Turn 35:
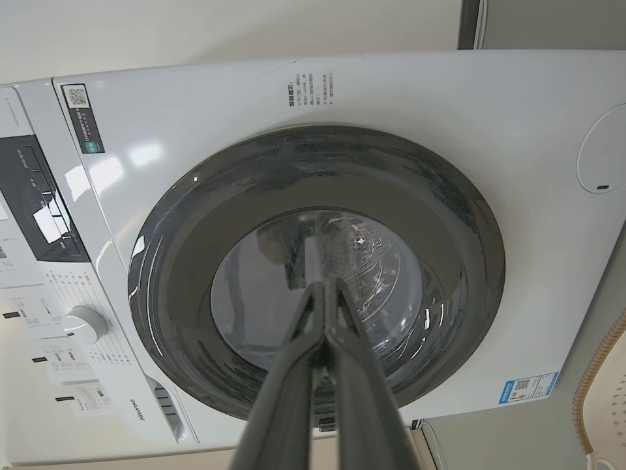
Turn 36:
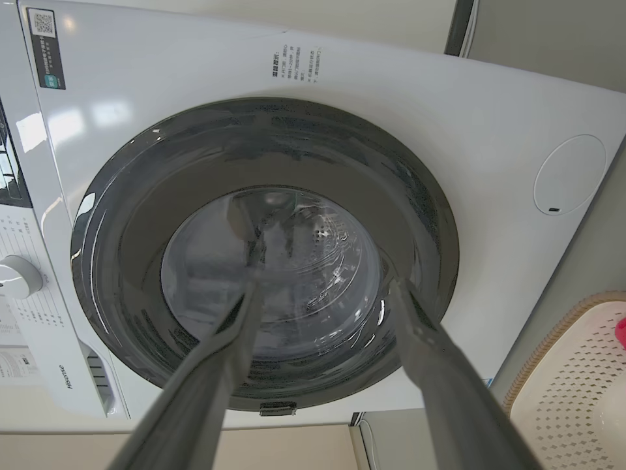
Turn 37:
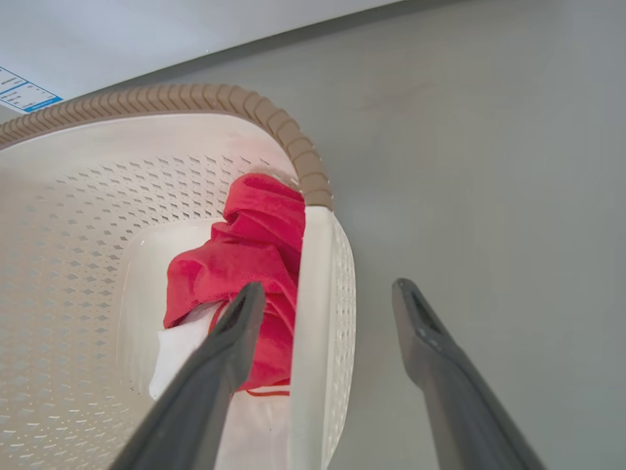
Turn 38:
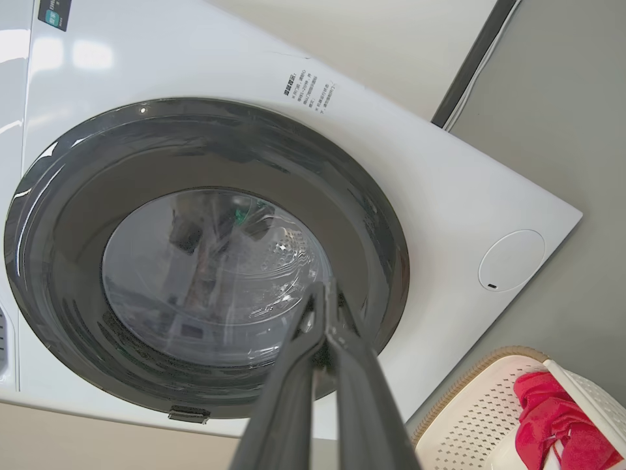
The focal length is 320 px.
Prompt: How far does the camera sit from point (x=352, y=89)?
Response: 27.6 centimeters

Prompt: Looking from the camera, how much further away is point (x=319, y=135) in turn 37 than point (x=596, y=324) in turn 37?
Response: 8.1 centimeters

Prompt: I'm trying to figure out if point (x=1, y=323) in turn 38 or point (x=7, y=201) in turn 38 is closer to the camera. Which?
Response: point (x=7, y=201) in turn 38

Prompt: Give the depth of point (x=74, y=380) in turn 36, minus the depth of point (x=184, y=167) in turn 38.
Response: 12.7 centimeters

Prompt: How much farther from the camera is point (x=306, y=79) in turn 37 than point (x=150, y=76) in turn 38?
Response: 4.5 centimeters

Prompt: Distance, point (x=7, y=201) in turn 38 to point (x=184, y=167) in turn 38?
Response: 16.7 centimeters

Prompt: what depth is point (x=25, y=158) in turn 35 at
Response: 28.4 centimeters

